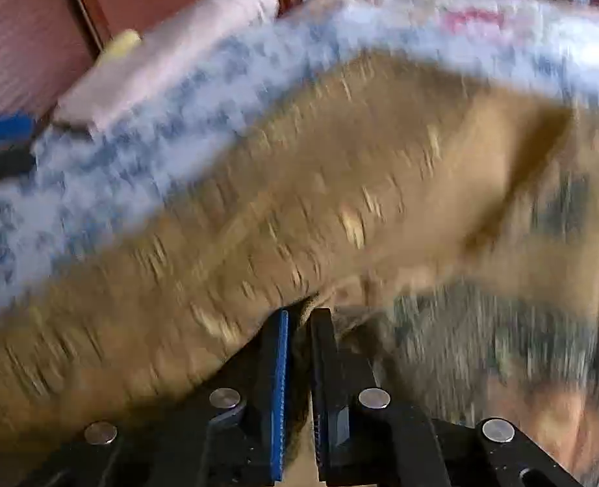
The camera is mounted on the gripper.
1. What's the depth of pixel (246, 415) in this frame? Round it.
Looks like 8 cm.
2. Could you figure out which of pixel (230, 428) and pixel (469, 4) is farther away?
The more distant is pixel (469, 4).
3. Hey, which is nearer the camera, pixel (420, 445) or pixel (76, 63)?
Should be pixel (420, 445).
4. what is distance of pixel (104, 23) to the camera
Round it.
That's 71 cm.
